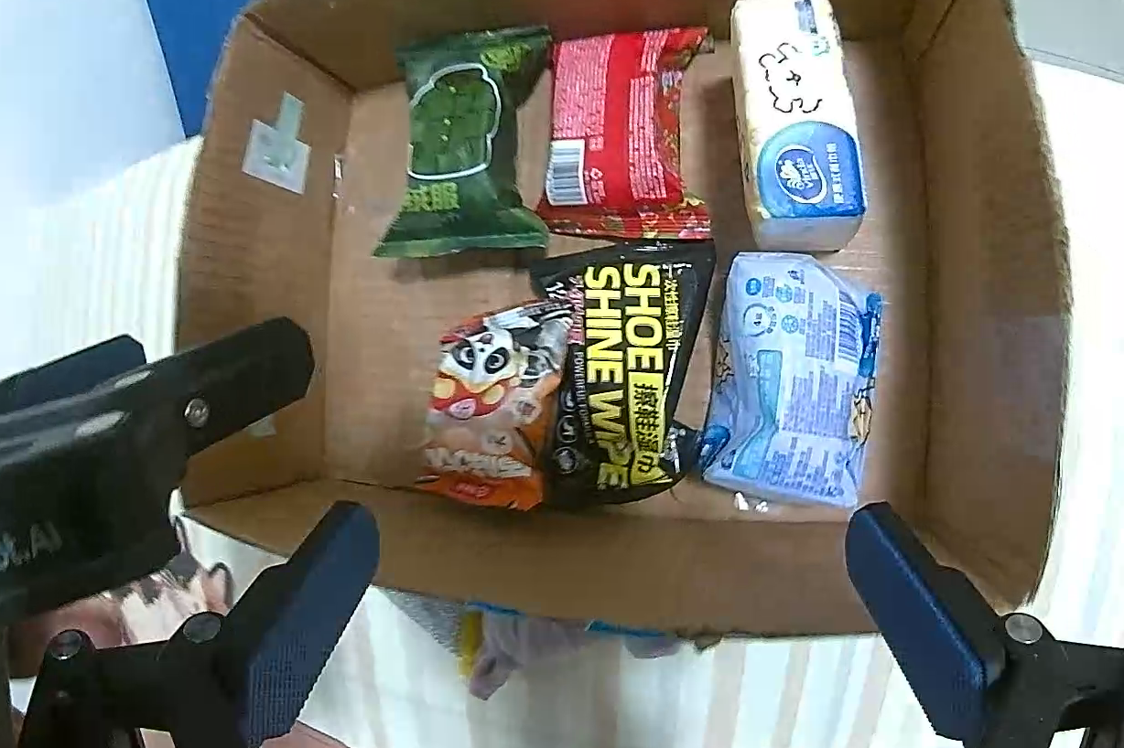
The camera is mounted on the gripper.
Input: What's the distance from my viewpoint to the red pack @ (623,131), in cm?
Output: Its depth is about 22.9 centimeters.
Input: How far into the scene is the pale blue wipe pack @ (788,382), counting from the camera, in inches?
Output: I'd estimate 7.8 inches.
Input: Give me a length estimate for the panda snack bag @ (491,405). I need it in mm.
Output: 83 millimeters end to end.
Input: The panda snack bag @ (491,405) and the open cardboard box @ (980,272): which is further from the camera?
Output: The panda snack bag is more distant.
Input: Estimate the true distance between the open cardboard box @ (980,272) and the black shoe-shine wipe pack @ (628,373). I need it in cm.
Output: Best guess: 14.8 centimeters.
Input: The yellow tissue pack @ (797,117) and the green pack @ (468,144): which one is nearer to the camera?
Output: The yellow tissue pack is in front.
